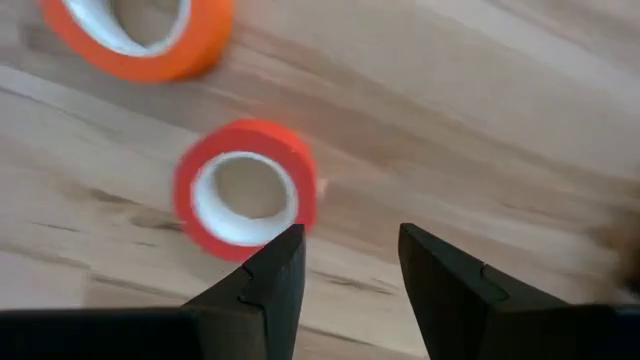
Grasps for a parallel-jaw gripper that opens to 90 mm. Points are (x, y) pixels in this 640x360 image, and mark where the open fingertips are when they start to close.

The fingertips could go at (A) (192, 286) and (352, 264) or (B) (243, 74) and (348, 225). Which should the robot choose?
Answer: B

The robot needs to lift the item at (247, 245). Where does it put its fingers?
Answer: [[174, 134], [328, 224]]

